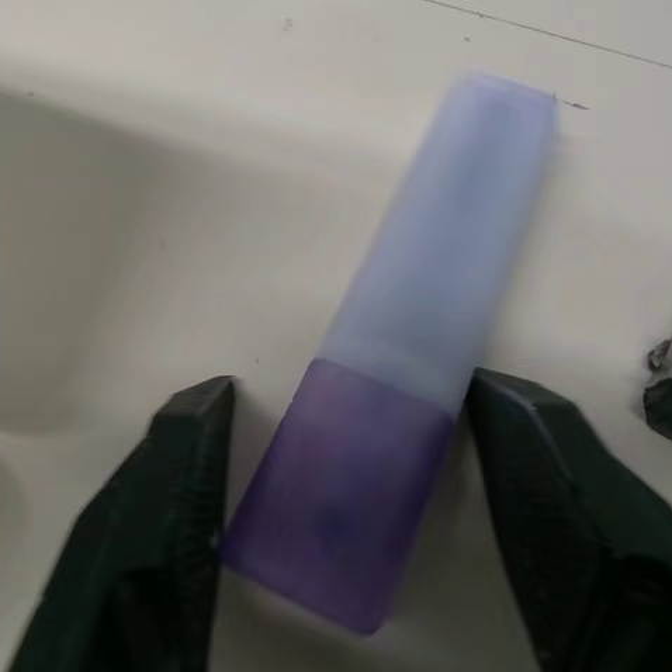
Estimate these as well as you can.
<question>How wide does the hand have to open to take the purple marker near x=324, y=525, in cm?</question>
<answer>approximately 2.5 centimetres</answer>
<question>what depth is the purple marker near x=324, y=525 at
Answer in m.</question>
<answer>approximately 0.082 metres</answer>
